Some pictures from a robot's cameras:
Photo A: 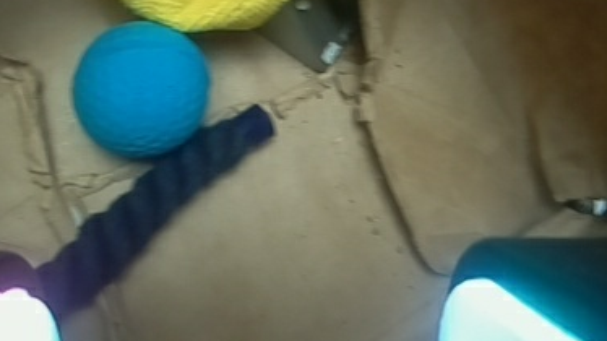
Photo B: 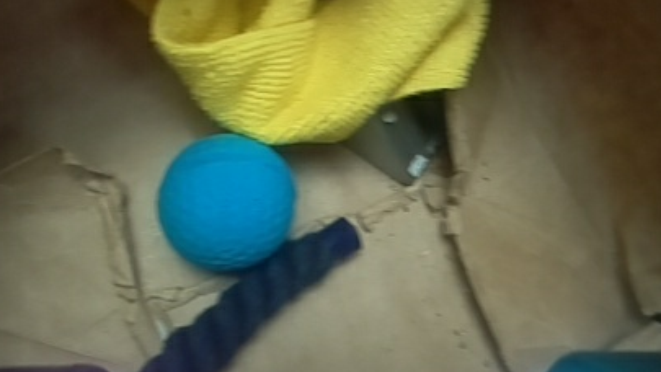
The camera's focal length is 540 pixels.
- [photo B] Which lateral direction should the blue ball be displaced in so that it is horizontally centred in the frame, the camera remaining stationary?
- Right
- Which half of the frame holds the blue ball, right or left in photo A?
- Left
